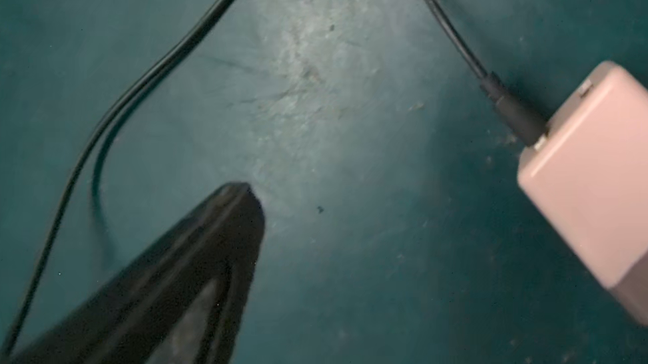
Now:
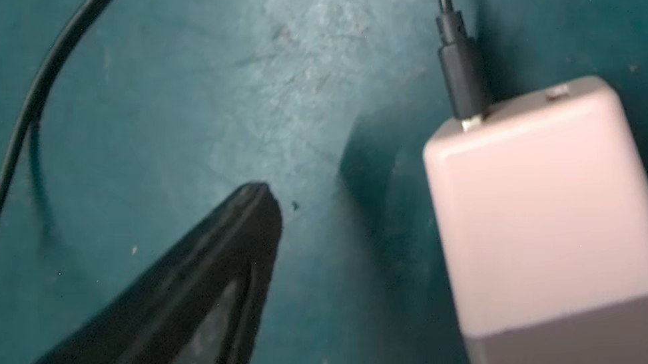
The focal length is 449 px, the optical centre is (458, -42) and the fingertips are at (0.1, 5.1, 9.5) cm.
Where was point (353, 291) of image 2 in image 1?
[364, 277]
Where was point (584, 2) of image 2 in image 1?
[546, 56]
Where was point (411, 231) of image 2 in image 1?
[411, 229]
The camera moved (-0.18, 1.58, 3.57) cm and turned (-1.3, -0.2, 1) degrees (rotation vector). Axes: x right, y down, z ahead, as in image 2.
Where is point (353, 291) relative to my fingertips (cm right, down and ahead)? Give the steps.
Match in image 1: (364, 277)
Lens distortion: small, but non-square pixels can throw off triangulation
Depth ≈ 11.2 cm
Right of the camera ≈ -2.6 cm
Down from the camera ≈ 7.8 cm
From the fingertips = (right, down, depth) − fingertips = (-2.6, 7.8, 11.2) − (0.1, 5.1, 9.5) = (-2.7, 2.7, 1.7) cm
If I closed now, would that point be between the fingertips? no
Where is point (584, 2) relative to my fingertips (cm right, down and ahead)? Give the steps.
Match in image 1: (546, 56)
Lens distortion: small, but non-square pixels can throw off triangulation
Depth ≈ 11.3 cm
Right of the camera = (x − centre x) × depth / focal length = (584 − 458) × 11.3 / 449 = 3.2 cm
Down from the camera = (y − centre y) × depth / focal length = (2 − (-42)) × 11.3 / 449 = 1.1 cm
From the fingertips = (right, down, depth) − fingertips = (3.2, 1.1, 11.3) − (0.1, 5.1, 9.5) = (3.1, -4.0, 1.8) cm
If I closed now, would that point be between the fingertips? no
